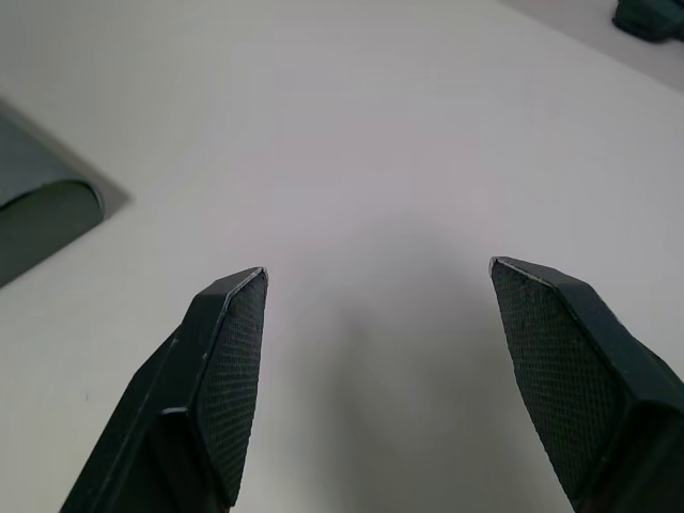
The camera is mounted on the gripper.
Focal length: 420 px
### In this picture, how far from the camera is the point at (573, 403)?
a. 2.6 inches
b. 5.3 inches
a

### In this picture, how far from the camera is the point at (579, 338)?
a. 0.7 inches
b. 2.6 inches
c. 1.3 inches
b

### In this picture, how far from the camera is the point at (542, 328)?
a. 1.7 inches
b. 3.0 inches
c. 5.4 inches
b

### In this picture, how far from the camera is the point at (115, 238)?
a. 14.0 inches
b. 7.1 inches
b

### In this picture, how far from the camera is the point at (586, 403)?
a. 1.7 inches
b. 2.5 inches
b

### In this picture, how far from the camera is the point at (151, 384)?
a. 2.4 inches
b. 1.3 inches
a

